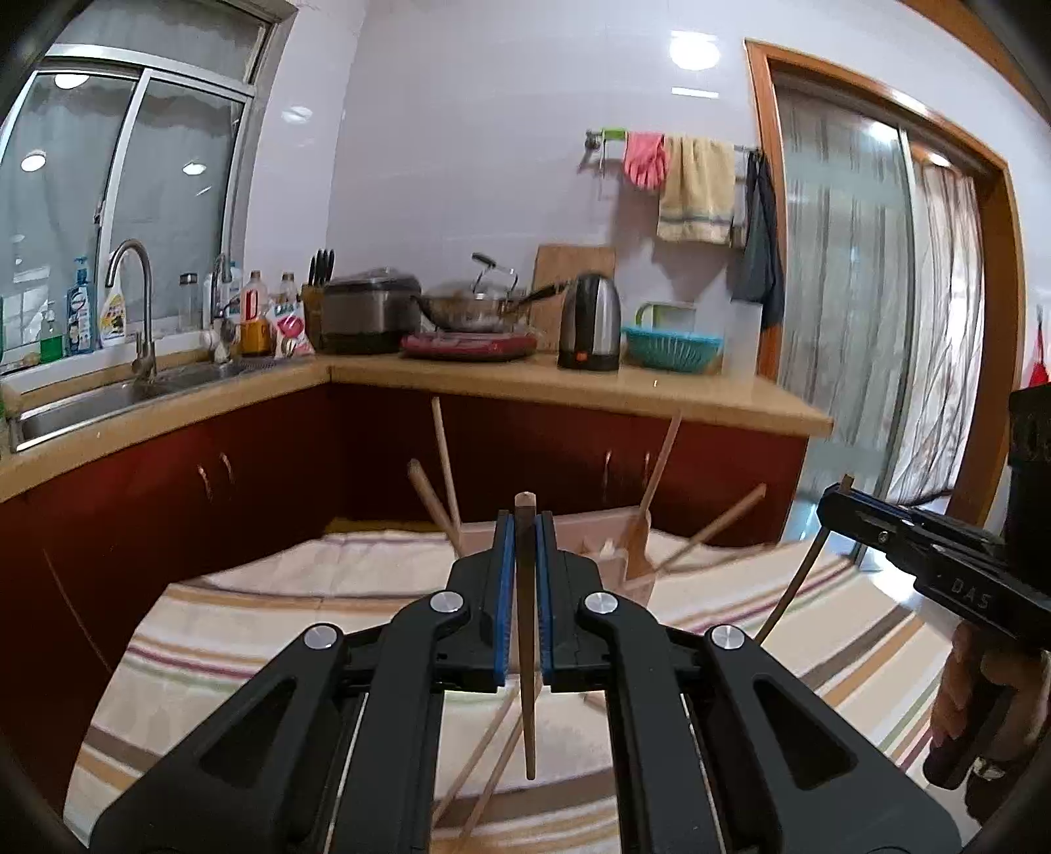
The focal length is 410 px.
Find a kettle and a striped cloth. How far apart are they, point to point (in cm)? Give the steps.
Kettle: at (589, 342), depth ≈ 87.8 cm
Striped cloth: at (362, 576), depth ≈ 47.5 cm
Gap in the image plane ≈ 52.0 cm
Depth gap = 87.8 - 47.5 = 40.3 cm
Total distance = √(gap in the image plane² + depth gap²) = √(52.0² + 40.3²) = 65.8 cm
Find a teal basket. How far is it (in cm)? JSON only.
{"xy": [669, 351], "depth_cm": 96.2}
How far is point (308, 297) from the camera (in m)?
1.130
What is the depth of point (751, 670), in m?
0.052
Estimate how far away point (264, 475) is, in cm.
73.0
